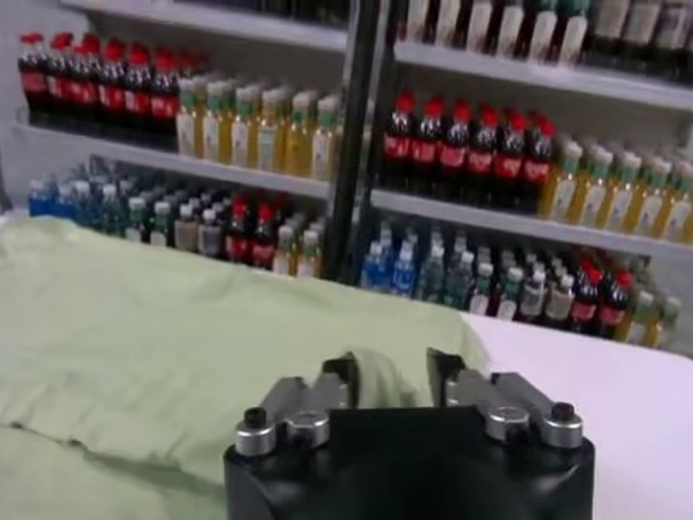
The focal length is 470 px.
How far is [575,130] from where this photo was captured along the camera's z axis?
1.367 m

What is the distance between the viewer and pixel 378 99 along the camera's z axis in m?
1.074

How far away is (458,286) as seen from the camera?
1232mm

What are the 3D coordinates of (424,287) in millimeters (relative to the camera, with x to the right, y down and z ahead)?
(211, 74, 1252)

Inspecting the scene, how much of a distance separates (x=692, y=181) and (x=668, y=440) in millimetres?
963

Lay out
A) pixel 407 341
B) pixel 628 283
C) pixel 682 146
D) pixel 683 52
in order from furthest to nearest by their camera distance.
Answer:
1. pixel 682 146
2. pixel 628 283
3. pixel 683 52
4. pixel 407 341

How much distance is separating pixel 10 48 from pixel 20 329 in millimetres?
1345

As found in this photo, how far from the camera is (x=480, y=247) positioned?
4.304 ft

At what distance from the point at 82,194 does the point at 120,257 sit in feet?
3.193

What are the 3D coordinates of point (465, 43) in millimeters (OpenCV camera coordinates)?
(286, -519, 1107)

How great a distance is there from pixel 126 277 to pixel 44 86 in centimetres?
108.1

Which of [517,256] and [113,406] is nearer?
[113,406]

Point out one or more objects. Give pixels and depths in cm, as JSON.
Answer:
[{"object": "shirt", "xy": [137, 339], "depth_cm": 40.0}]

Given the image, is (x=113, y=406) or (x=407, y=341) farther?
(x=407, y=341)

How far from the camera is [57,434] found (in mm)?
302

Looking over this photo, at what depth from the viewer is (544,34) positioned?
1.049 meters

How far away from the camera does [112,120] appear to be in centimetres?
129.1

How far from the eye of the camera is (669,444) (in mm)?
356
